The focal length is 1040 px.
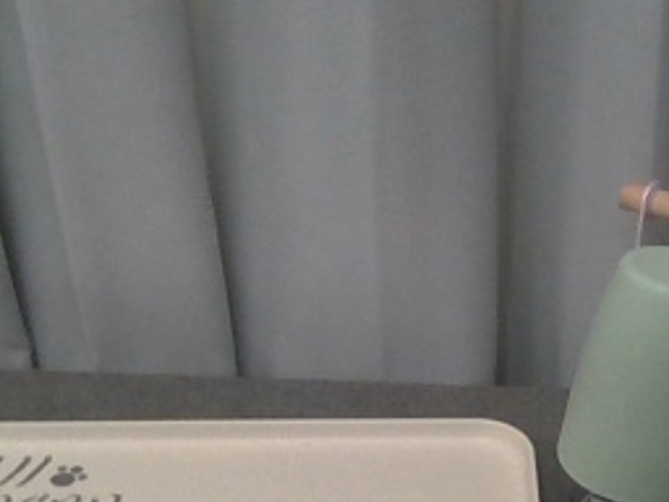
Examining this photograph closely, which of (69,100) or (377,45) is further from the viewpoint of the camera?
(69,100)

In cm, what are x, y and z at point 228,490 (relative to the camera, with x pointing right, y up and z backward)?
(-5.9, -13.6, -59.2)

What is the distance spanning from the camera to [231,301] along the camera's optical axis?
2.299ft

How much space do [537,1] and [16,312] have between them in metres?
0.397

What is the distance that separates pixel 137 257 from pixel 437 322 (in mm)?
194

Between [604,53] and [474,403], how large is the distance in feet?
0.760

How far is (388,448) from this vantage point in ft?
2.025

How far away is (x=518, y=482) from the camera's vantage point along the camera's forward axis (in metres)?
0.575

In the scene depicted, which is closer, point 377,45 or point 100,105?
point 377,45

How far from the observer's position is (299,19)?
0.594 metres

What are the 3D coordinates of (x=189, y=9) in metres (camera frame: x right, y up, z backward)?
(-0.080, 0.135, -0.615)

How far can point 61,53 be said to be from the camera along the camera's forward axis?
61.3cm

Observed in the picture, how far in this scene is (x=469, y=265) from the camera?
2.125 ft

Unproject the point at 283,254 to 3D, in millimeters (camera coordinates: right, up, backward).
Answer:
(-31, -4, -667)

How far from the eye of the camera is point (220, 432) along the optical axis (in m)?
0.638

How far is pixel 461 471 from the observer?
0.589 metres

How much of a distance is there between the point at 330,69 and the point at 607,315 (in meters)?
0.228

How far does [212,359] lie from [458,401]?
170mm

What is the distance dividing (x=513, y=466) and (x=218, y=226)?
0.792ft

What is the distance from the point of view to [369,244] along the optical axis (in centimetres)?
64.8
